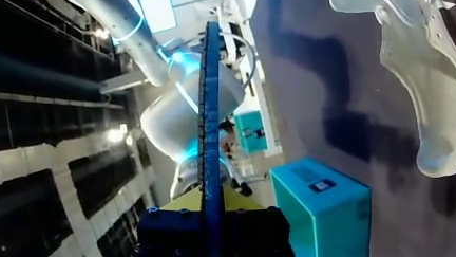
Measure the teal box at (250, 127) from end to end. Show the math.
Physical size ~ 28.5 cm
Endpoints: (247, 113), (255, 152)
Apparent size = sqrt((255 - 247)**2 + (152 - 113)**2) = 40 px
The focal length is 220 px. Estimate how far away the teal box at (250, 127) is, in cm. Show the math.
Distance from the camera = focal length * physical size / apparent size = 220 * 28.5 / 40 = 156.8 cm
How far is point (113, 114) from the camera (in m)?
6.029
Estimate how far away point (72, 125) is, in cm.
438.3
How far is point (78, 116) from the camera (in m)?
4.646
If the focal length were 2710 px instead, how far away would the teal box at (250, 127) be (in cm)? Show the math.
Distance from the camera = focal length * physical size / apparent size = 2710 * 28.5 / 40 = 1930.9 cm
